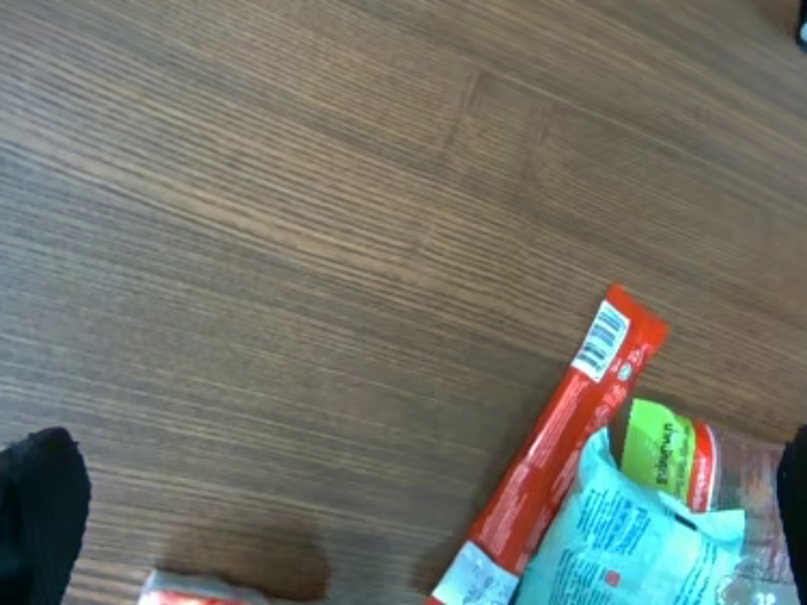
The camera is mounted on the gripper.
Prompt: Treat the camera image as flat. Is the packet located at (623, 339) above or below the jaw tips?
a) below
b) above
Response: b) above

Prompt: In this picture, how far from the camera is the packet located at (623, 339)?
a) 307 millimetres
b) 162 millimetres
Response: a) 307 millimetres

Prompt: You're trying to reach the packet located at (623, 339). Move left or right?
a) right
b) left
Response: a) right

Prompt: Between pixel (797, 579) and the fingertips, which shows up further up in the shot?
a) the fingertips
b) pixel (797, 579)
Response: a) the fingertips

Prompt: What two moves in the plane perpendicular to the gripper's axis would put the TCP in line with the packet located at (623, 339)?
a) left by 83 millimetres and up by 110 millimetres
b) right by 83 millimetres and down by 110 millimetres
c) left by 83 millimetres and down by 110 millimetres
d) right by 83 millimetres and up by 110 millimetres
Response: b) right by 83 millimetres and down by 110 millimetres

